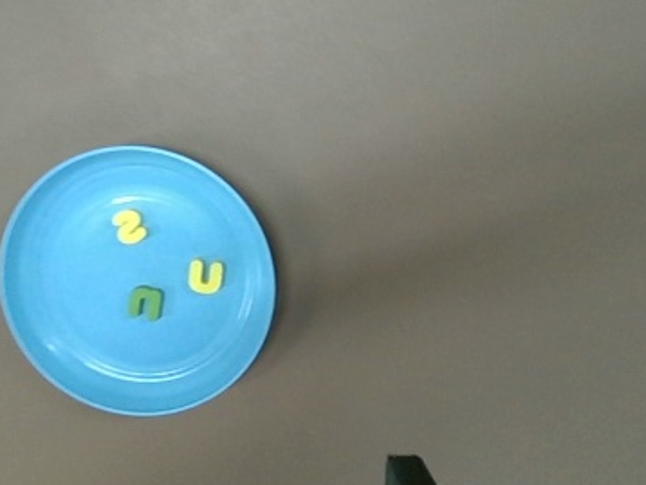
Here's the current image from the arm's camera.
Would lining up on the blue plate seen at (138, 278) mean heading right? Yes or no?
No.
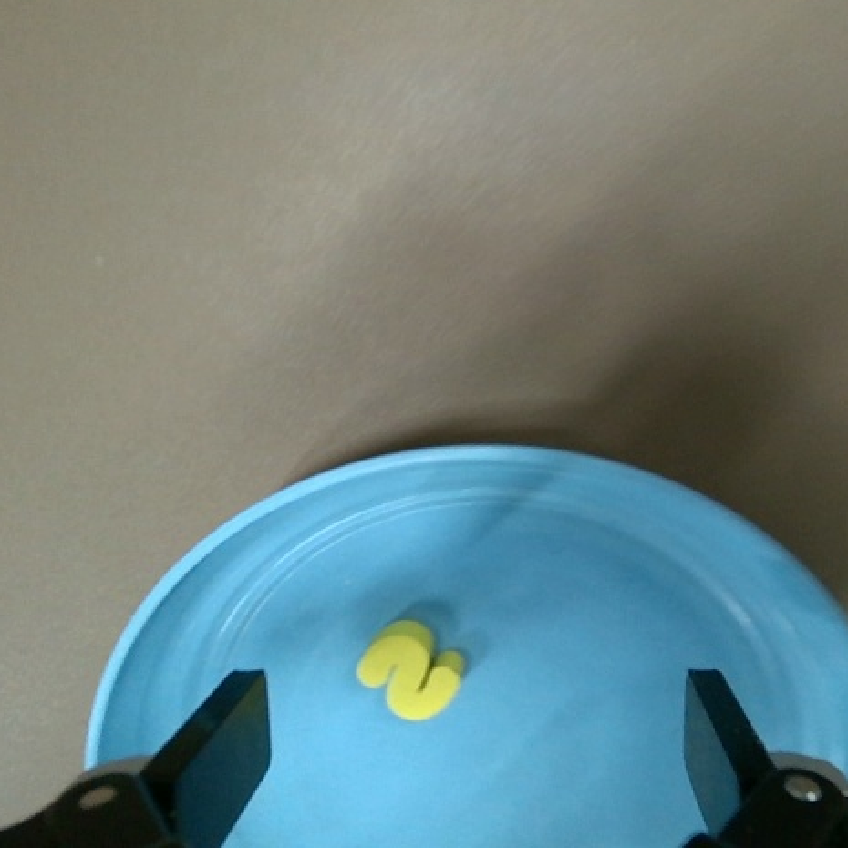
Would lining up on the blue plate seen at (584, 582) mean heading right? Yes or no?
Yes.
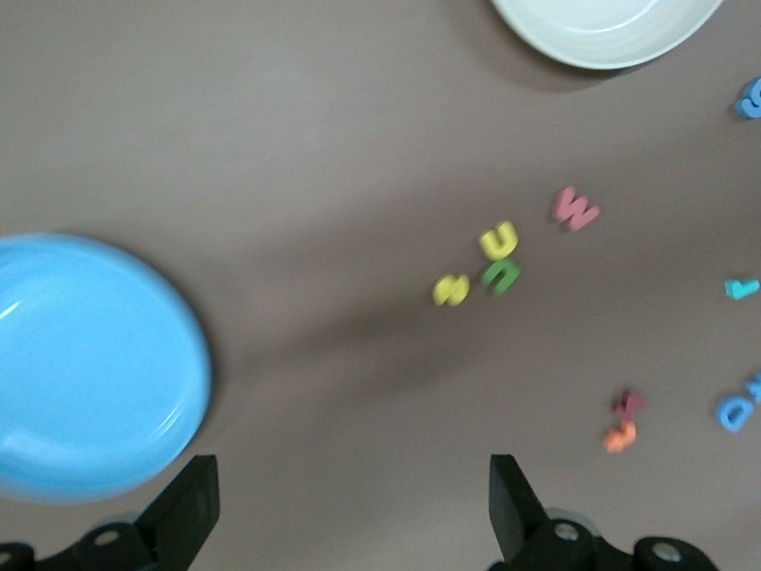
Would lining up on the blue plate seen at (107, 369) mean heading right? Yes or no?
No.
